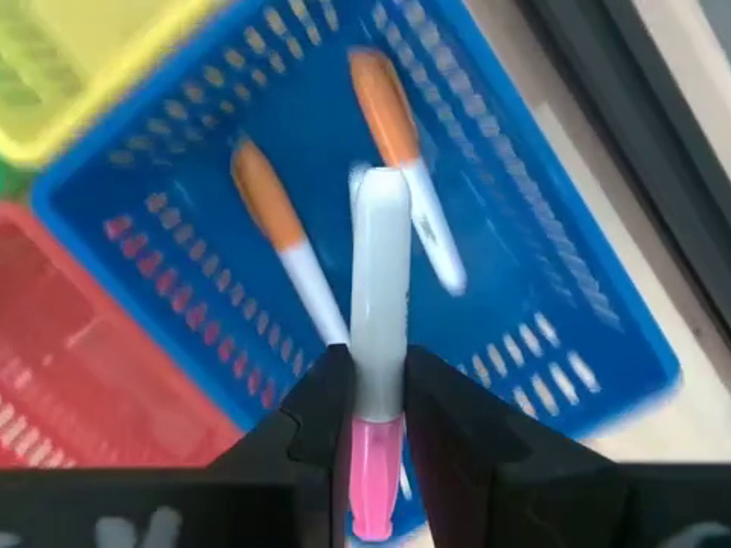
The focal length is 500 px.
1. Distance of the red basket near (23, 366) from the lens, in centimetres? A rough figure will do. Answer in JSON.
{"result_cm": 20}
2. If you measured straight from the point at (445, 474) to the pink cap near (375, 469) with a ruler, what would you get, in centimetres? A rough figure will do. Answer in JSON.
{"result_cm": 3}
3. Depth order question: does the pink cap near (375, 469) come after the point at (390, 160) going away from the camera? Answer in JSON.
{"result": false}
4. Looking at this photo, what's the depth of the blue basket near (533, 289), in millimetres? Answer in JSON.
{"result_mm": 190}
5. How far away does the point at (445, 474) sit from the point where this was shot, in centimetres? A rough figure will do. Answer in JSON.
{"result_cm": 8}
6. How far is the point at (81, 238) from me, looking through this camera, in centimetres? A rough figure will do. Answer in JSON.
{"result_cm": 12}
